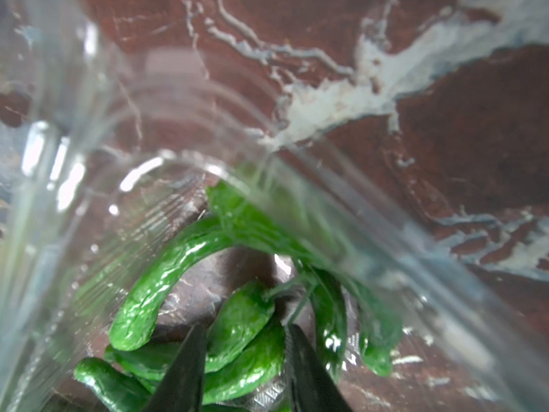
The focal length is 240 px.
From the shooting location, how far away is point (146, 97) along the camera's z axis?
77 millimetres

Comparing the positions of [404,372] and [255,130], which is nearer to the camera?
[255,130]

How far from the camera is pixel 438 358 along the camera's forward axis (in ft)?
0.375

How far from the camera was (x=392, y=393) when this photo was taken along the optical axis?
0.415 feet

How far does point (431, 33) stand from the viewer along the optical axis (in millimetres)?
68

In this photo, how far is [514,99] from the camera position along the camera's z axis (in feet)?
0.240

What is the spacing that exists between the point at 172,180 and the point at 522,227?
0.121 metres

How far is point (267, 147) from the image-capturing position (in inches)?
3.22

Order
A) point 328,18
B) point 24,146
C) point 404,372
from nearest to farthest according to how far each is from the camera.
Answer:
point 328,18 → point 24,146 → point 404,372

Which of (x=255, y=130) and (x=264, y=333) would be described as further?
(x=264, y=333)

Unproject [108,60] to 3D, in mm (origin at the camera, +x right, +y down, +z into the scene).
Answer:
(-57, -46, 73)

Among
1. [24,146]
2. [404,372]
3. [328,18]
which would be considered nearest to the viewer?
[328,18]

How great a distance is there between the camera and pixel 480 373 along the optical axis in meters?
0.116

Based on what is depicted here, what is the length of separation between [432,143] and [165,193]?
0.308 feet

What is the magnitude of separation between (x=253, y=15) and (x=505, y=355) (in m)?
0.153

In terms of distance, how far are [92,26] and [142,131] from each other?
3.3 centimetres

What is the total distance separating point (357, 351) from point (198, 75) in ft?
0.419

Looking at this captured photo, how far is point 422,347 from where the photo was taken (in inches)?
4.44

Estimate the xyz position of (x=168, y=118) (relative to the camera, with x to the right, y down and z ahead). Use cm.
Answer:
(-3.8, -2.9, 8.0)

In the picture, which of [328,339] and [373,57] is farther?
[328,339]

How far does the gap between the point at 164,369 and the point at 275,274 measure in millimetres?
67

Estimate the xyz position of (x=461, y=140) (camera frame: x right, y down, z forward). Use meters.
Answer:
(0.055, -0.018, 0.078)

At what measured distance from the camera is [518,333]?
10.5 centimetres
